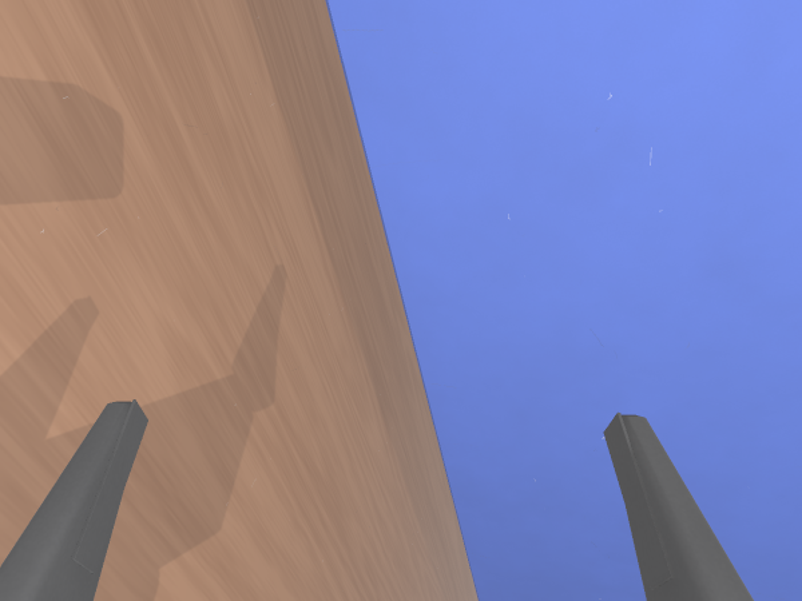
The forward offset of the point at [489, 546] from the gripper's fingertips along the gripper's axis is 10cm.
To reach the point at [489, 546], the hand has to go right.
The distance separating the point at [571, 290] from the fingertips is 22cm.
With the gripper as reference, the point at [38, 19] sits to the left.
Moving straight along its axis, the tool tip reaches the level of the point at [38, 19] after 17cm.
